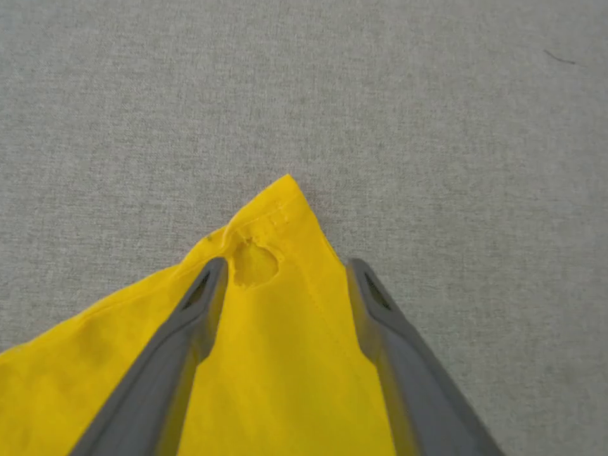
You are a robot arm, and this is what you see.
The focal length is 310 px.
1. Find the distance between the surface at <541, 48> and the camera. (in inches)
7.4 inches
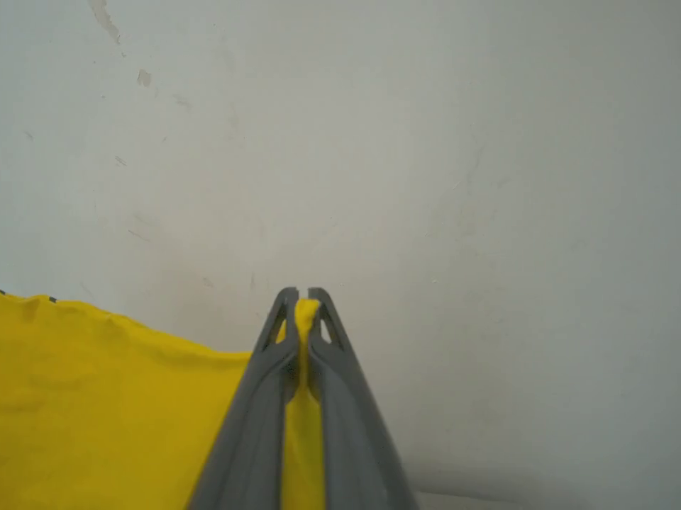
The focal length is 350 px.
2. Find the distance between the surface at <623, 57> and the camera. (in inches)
12.3 inches
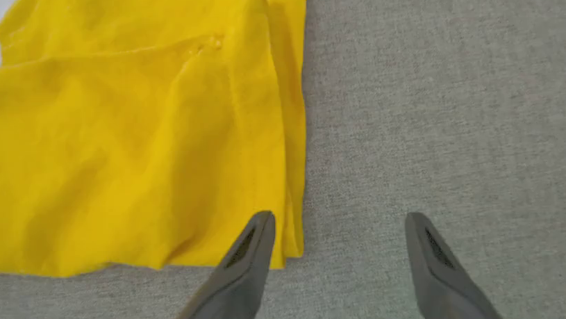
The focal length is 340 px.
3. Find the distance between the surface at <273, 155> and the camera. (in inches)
5.3 inches
